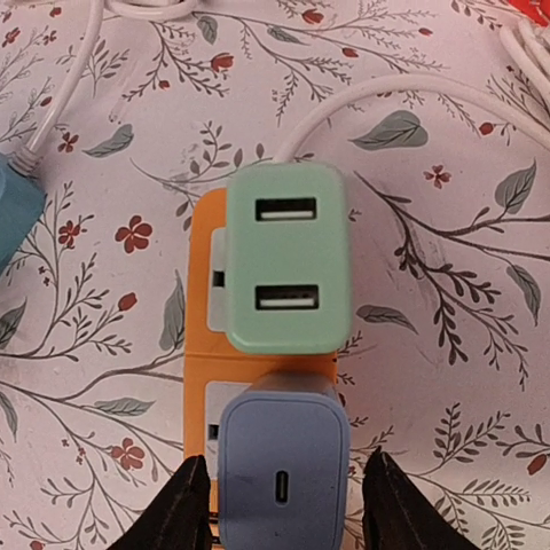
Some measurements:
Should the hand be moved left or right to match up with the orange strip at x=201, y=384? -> Left
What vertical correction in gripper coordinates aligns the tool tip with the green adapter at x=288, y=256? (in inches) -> 2.3 in up
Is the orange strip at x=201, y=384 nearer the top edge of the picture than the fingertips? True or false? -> True
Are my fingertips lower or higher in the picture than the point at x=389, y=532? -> Higher
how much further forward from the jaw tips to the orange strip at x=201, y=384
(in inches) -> Approx. 1.2 in
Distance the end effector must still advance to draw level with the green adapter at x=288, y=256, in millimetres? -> Approx. 8 mm
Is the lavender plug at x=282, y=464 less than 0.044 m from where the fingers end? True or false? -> True
